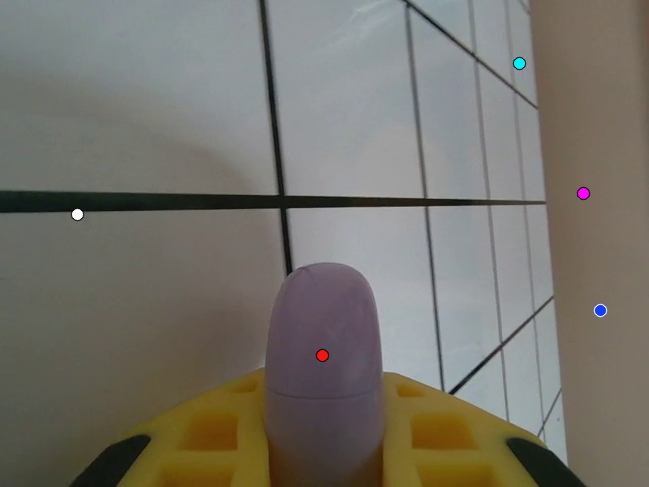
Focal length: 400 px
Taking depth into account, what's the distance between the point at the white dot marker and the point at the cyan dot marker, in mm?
approximately 410 mm

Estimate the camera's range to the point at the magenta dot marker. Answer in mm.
approximately 462 mm

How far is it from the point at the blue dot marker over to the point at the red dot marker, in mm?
approximately 517 mm

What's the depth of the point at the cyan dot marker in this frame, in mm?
approximately 373 mm

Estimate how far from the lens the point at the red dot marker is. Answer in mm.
approximately 62 mm

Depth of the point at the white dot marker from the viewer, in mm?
approximately 79 mm

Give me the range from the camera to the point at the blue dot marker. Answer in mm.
approximately 461 mm

